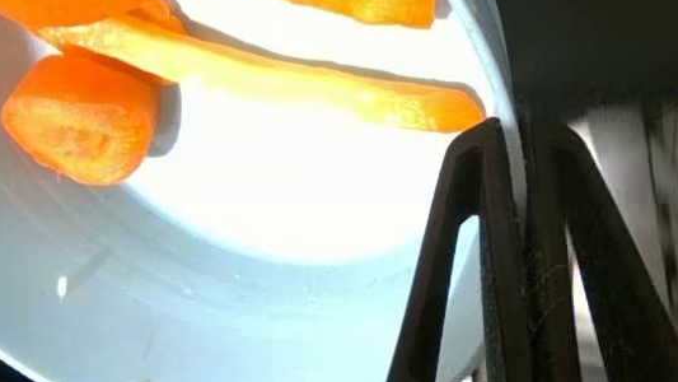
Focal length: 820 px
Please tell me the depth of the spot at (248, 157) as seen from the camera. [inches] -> Roughly 8.4in.
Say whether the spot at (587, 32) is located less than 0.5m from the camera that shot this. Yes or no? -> Yes.
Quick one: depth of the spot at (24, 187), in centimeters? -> Roughly 23.0cm.
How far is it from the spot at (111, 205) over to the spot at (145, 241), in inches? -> Roughly 0.5in.
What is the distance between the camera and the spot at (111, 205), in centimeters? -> Roughly 23.6cm.
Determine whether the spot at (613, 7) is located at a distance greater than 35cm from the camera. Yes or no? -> No.
